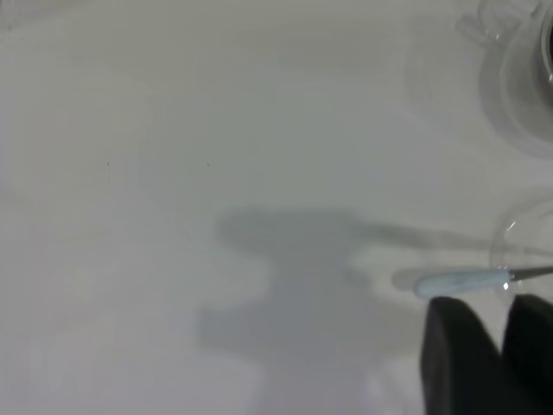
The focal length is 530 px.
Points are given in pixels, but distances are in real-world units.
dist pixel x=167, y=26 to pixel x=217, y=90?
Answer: 6.2 centimetres.
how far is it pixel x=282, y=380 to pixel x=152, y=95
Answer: 22.0 centimetres.
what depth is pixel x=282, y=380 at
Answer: 35.2 centimetres.
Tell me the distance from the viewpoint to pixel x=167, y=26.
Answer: 39.1 centimetres.
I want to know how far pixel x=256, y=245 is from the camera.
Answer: 36.5 centimetres.
